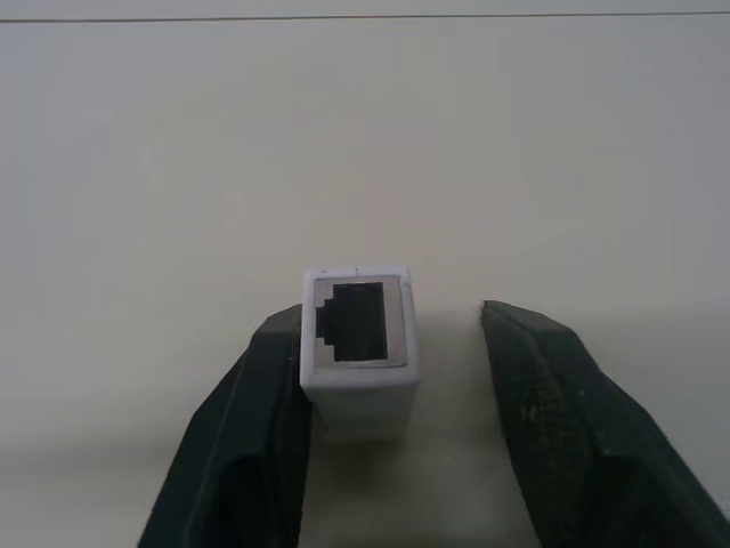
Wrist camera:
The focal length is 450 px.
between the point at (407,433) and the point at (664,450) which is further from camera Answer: The point at (407,433)
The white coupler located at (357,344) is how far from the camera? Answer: 7.4 cm
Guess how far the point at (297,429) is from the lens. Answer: 7.3 cm
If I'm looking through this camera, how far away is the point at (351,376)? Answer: 7.0 cm
